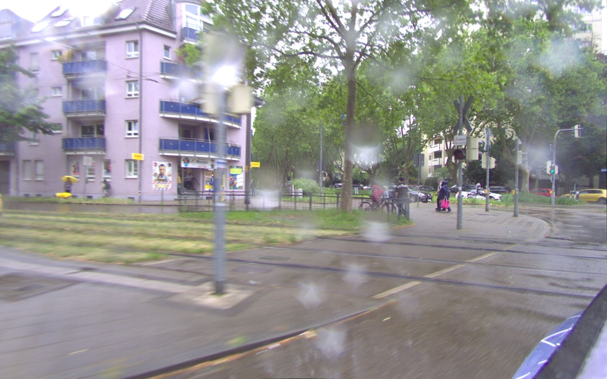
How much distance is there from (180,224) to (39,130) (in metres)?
18.7

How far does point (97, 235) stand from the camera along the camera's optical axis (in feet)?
27.9

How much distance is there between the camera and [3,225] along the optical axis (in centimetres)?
1061

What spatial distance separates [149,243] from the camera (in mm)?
7668

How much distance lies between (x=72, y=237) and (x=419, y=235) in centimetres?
949

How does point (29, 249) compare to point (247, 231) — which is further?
point (247, 231)

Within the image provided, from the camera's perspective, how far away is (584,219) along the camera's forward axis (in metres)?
13.5

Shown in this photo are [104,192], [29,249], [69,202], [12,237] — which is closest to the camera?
[29,249]

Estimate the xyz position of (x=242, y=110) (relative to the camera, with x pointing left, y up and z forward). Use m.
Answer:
(0.77, 0.99, 4.29)

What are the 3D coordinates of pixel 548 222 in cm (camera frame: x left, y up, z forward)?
(-949, -136, 1198)

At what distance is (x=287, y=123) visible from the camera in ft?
107

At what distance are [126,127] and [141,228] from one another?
1625 centimetres

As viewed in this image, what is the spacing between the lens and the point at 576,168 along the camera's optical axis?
41436mm

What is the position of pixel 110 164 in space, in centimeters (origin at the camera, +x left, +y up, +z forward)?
(1397, 153, 2316)

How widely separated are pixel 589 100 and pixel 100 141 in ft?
145

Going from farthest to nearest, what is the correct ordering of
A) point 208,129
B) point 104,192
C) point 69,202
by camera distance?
point 208,129
point 104,192
point 69,202

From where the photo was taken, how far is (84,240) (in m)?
7.73

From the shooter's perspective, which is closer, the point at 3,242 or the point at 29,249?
the point at 29,249

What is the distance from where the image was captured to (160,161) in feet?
75.6

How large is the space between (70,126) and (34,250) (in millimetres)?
22057

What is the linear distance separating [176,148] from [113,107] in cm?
532

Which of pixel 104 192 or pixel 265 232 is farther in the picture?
pixel 104 192

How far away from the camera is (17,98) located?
20451mm
